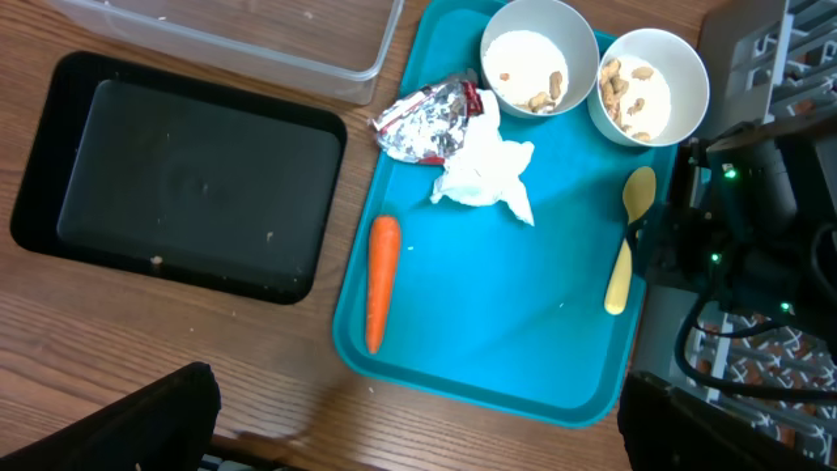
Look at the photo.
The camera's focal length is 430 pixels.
- sideways alignment to the white napkin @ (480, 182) (cm): right: 5.9
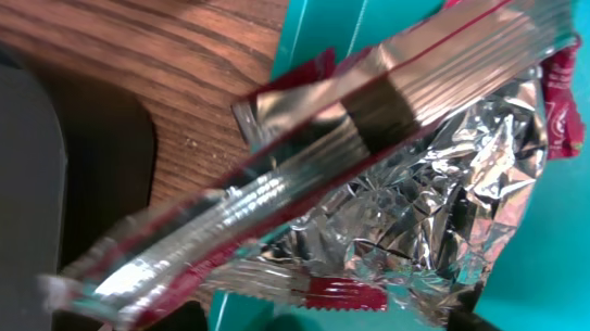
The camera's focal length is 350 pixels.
- sideways alignment to the teal tray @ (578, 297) (cm): right: 7.5
